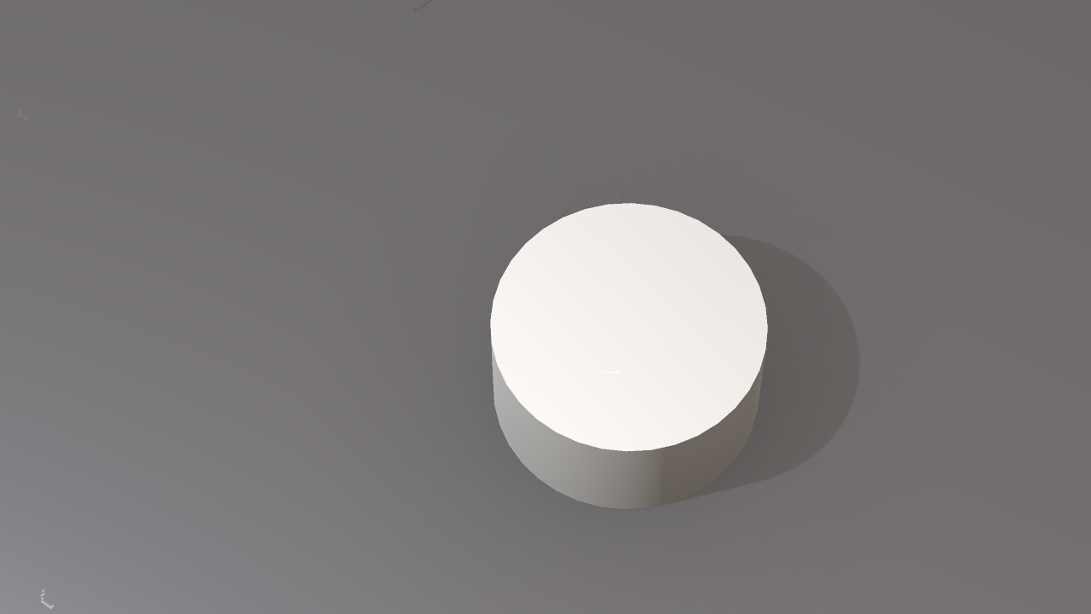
Question: How much distance separates the camera from the cap at (627, 355)?
Answer: about 56.8 centimetres

Question: please estimate depth for the spot at (176, 275)
Answer: about 60.7 centimetres

Question: the depth at the spot at (579, 235)?
Answer: about 57.9 centimetres

Question: What distance separates the spot at (811, 141) from the camera?
Answer: about 62.0 centimetres

Question: Depth to the spot at (579, 286), please.
Answer: about 57.4 centimetres

Question: How long would a straight line from the spot at (579, 235) to the cap at (627, 355) be?
Answer: about 2.7 centimetres

Question: Find the distance between the spot at (566, 66) and the spot at (176, 275).
Answer: about 9.3 centimetres

